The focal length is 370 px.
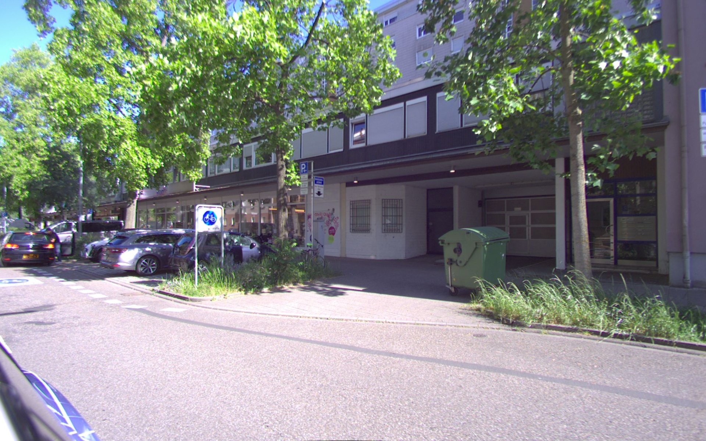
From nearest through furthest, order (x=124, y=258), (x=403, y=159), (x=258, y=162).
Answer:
1. (x=124, y=258)
2. (x=403, y=159)
3. (x=258, y=162)

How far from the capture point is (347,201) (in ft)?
57.3

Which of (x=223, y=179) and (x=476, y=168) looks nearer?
(x=476, y=168)

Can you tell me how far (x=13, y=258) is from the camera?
14.3 metres

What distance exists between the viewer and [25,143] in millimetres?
35165

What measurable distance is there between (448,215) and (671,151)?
929 cm

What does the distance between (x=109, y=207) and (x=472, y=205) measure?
112 feet

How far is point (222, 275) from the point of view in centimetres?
928

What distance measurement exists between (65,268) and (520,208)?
2010 centimetres

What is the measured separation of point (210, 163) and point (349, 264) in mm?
6670

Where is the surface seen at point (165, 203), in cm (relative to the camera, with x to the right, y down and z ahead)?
(-1486, -125, 2990)

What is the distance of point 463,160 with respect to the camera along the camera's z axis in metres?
11.9

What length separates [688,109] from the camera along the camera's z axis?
796 centimetres

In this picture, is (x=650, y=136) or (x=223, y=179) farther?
(x=223, y=179)

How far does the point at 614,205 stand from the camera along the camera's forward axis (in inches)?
585

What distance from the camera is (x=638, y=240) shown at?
35.0 feet

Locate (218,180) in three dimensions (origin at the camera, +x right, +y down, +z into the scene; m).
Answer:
(-8.96, -2.58, 25.49)

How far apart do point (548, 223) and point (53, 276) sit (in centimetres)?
1950

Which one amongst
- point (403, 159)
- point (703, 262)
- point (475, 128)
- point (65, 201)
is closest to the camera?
point (475, 128)

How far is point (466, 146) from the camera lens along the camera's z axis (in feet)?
44.4

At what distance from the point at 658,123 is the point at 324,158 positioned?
13261 millimetres

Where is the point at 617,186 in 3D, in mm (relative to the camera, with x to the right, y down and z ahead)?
(10916, -1292, 14802)
